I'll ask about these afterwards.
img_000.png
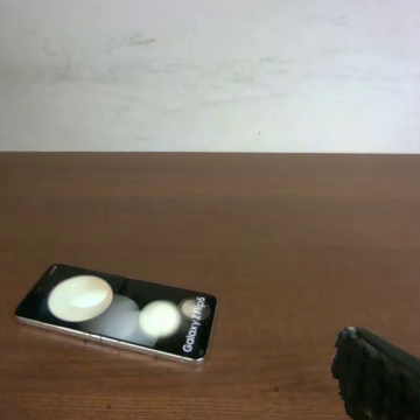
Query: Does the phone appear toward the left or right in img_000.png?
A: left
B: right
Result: A
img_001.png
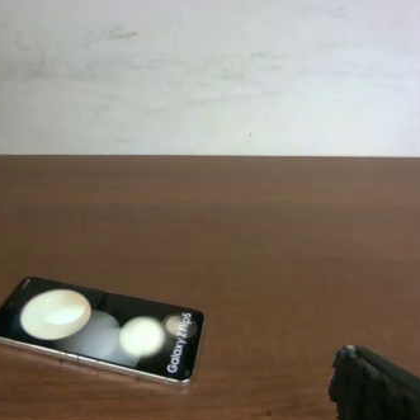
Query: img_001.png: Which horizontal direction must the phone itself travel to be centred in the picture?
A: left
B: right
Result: B
